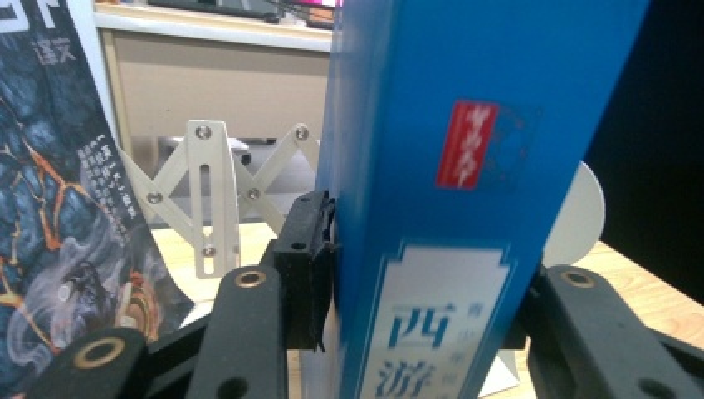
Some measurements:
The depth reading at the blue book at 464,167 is 2 in.
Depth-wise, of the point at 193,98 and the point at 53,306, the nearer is the point at 53,306.
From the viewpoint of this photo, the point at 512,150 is 2 in away.
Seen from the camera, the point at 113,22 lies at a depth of 43 in.
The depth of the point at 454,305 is 3 in.
